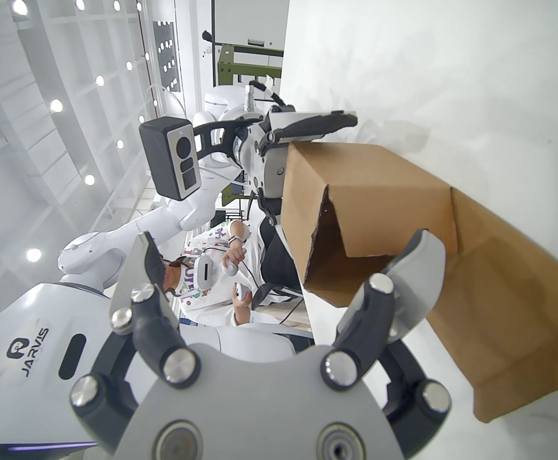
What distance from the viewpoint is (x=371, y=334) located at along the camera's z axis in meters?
0.07

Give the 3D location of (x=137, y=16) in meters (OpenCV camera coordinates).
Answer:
(-3.820, -5.751, 4.797)

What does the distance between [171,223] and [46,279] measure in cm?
509.4

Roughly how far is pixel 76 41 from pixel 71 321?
20.631ft

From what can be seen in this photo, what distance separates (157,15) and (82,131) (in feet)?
12.36

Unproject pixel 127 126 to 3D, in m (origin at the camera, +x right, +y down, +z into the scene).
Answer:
(-4.077, -2.785, 5.255)

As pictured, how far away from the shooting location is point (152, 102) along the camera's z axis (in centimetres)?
609.4

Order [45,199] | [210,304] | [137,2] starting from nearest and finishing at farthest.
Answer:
1. [210,304]
2. [45,199]
3. [137,2]

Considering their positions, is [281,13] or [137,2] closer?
[281,13]

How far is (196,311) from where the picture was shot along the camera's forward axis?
965 millimetres

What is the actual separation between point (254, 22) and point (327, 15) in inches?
54.99

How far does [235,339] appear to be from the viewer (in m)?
0.49

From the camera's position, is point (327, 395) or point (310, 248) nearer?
point (327, 395)

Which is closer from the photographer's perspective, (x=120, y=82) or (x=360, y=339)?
(x=360, y=339)

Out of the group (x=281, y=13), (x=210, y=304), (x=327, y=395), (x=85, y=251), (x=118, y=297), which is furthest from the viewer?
(x=281, y=13)

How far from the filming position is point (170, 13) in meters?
4.73

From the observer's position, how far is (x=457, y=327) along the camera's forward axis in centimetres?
12.3

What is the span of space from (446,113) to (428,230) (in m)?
0.09

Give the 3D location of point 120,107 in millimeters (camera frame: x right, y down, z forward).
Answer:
(-4065, -3130, 4937)

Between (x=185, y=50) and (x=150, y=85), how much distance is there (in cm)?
156.5

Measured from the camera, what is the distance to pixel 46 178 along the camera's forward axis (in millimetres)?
3516

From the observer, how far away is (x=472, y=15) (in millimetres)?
94

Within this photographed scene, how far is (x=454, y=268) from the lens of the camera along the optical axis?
12.4 centimetres
